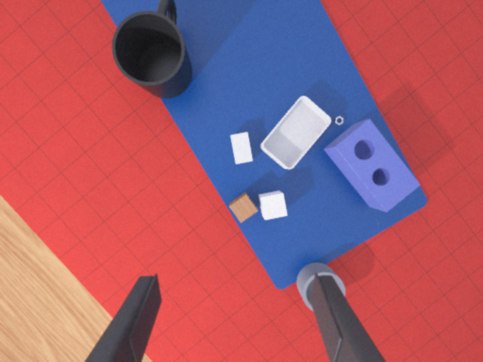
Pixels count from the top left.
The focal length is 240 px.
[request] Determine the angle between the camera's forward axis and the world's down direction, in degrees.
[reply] 4 deg.
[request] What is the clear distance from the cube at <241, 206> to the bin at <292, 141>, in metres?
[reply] 0.056 meters.
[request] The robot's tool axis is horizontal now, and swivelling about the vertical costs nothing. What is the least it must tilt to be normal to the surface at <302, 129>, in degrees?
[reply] 90 deg.
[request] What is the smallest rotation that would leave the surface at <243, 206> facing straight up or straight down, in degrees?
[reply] 0 deg.
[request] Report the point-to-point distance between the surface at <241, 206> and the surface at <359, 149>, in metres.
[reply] 0.162 meters.
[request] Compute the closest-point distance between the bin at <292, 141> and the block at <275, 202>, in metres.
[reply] 0.030 meters.
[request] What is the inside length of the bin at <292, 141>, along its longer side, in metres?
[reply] 0.079 meters.
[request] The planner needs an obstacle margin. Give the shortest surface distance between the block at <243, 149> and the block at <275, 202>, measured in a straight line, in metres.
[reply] 0.045 meters.
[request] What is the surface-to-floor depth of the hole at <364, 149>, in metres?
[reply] 0.018 meters.
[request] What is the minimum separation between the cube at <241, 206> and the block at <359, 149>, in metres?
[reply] 0.116 meters.
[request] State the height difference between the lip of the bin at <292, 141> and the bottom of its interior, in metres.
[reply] 0.016 meters.
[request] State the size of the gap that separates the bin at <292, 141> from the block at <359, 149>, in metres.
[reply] 0.018 meters.
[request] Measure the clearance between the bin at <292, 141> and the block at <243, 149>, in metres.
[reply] 0.015 meters.
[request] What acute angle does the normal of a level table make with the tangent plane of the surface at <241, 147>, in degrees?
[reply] 90 deg.
